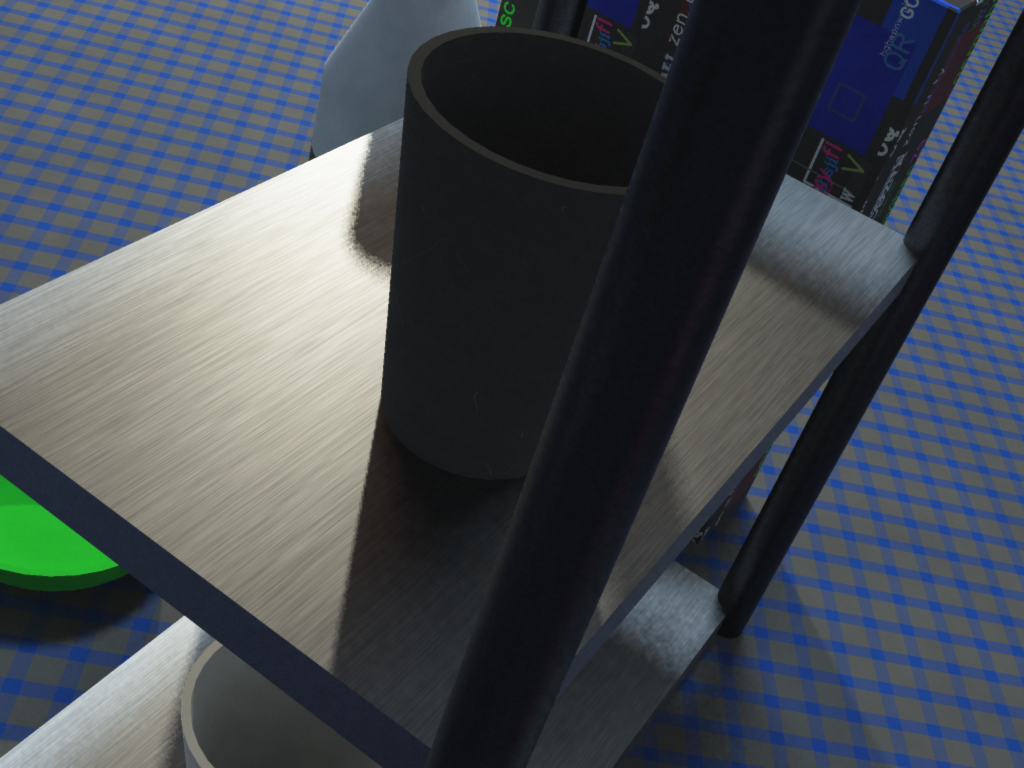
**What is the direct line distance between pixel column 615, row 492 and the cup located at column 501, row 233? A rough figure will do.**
Around 9 centimetres

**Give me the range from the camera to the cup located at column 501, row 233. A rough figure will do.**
Around 27 centimetres

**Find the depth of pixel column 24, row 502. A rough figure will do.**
Around 57 centimetres

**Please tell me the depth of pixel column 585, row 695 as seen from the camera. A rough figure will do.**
Around 54 centimetres

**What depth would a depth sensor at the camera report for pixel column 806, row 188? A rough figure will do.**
Around 50 centimetres

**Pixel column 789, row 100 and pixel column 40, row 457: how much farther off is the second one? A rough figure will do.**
Around 14 centimetres

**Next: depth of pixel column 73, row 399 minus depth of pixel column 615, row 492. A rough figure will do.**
Around 12 centimetres

